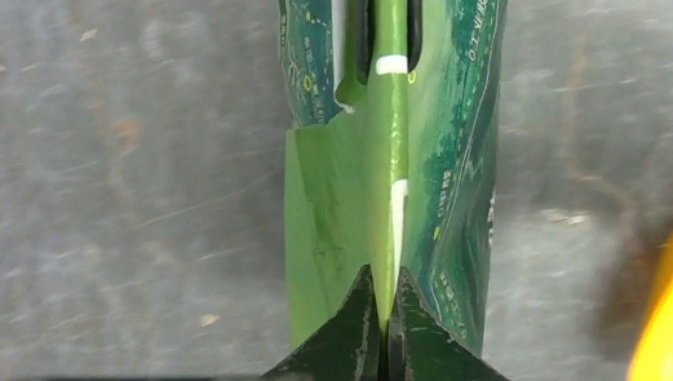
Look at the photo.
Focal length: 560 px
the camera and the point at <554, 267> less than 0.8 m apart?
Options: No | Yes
Yes
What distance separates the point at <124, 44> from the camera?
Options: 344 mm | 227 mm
344 mm
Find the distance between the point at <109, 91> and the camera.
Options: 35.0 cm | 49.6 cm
35.0 cm
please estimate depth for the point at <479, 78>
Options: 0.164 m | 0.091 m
0.164 m
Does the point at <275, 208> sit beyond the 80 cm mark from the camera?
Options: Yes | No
No
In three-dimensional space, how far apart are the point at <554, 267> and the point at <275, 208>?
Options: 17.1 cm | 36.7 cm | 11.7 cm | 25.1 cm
17.1 cm
